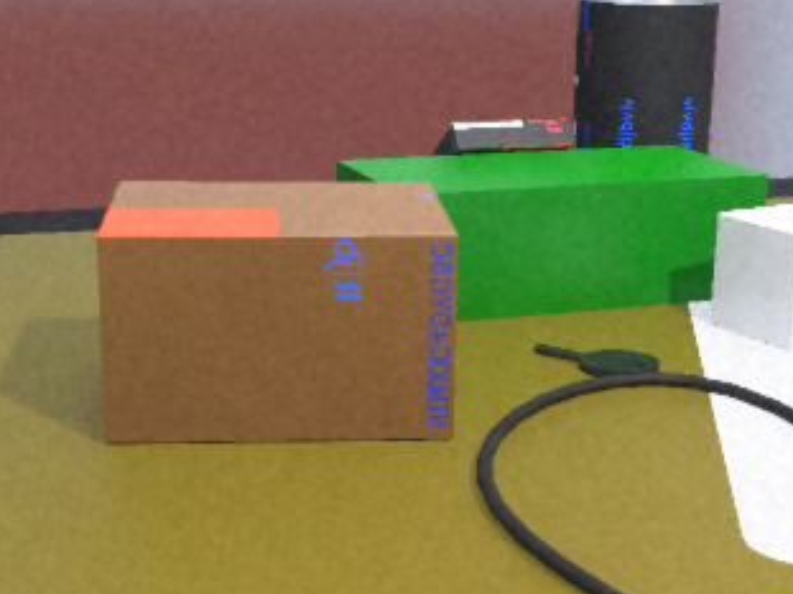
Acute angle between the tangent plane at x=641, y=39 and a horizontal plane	90°
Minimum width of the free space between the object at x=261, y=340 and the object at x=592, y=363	3.6 centimetres
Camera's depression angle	14°
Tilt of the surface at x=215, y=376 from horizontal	90°
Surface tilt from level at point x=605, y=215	90°
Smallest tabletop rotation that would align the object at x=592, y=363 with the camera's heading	54°
